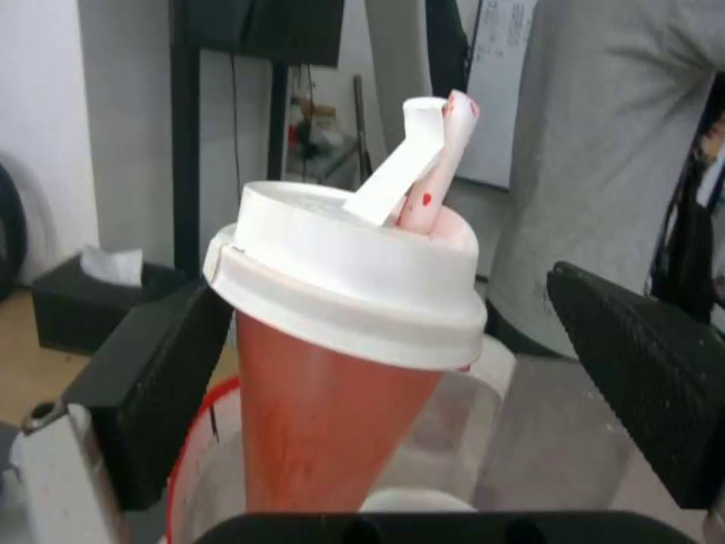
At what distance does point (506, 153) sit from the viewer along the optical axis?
7.518 feet

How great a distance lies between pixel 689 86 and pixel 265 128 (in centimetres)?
107.8

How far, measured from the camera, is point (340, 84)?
2608 mm

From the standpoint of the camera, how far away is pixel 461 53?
5.020 ft

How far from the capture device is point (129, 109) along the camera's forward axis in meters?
0.704

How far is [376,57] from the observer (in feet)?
5.305

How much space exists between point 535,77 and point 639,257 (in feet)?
1.150

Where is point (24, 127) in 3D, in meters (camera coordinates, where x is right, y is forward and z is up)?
(-0.598, 0.641, 0.200)

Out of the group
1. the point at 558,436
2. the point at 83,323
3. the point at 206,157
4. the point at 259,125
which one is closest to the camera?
the point at 558,436

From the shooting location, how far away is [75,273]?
0.613 meters

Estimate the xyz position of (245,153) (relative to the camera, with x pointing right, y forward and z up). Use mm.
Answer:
(-367, 1125, 287)

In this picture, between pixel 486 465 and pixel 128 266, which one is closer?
pixel 486 465

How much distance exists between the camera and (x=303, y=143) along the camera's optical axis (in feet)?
6.045

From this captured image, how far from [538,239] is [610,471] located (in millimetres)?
568

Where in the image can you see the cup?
(333, 422)

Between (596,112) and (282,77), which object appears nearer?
(596,112)

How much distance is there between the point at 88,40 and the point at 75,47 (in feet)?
0.088

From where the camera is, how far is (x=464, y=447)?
316mm
